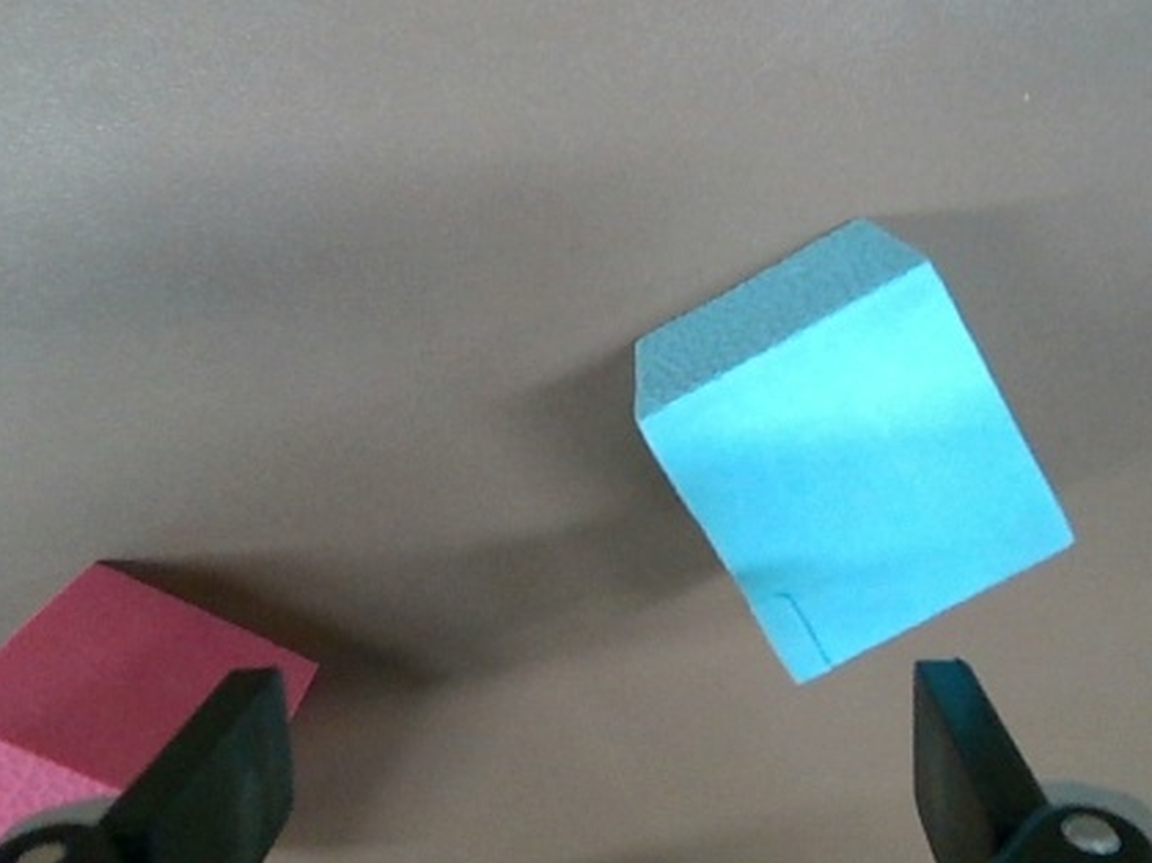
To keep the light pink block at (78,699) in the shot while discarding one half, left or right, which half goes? right
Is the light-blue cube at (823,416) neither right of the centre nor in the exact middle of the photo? no
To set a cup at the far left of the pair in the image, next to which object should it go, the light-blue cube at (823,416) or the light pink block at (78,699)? the light pink block
